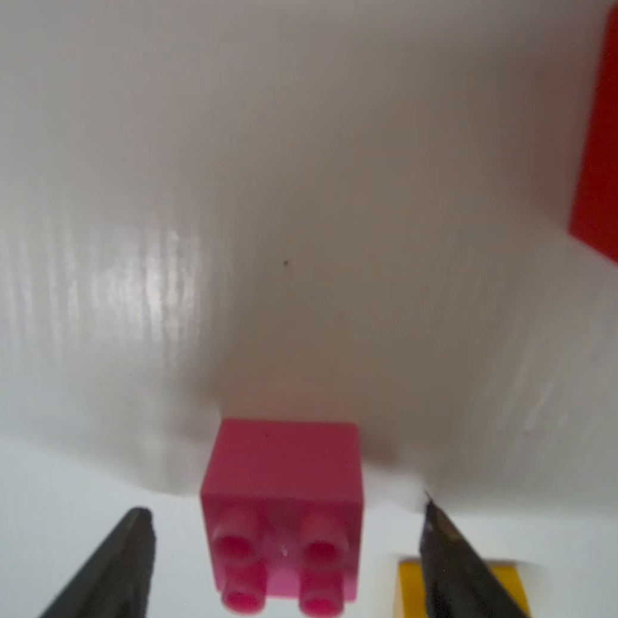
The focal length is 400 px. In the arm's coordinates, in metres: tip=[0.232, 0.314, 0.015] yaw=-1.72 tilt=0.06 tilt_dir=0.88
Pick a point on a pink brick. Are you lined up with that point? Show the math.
Pink brick: pixel (284, 472)
Going straight down, the gripper lands at: (283, 540)
Gap right in the picture ≈ 0.000 m
Gap up in the picture ≈ 0.022 m
Picture right, in the arm's axes = (cos(yaw), sin(yaw)) = (cos(-1.72), sin(-1.72)) = (-0.149, -0.989)
Picture up, in the arm's axes = (-sin(yaw), cos(yaw)) = (0.989, -0.149)
Move = gap right × picture right + gap up × picture up = 0.000 × (-0.149, -0.989) + 0.022 × (0.989, -0.149) = (0.022, -0.003) m
New position = tip + move = (0.232, 0.314) + (0.022, -0.003) = (0.254, 0.311) m
Distance to move = √(0.022² + (-0.003)²) = 0.022 m
Lined up (within 0.02 m)? 0.022 ≥ 0.02, so no
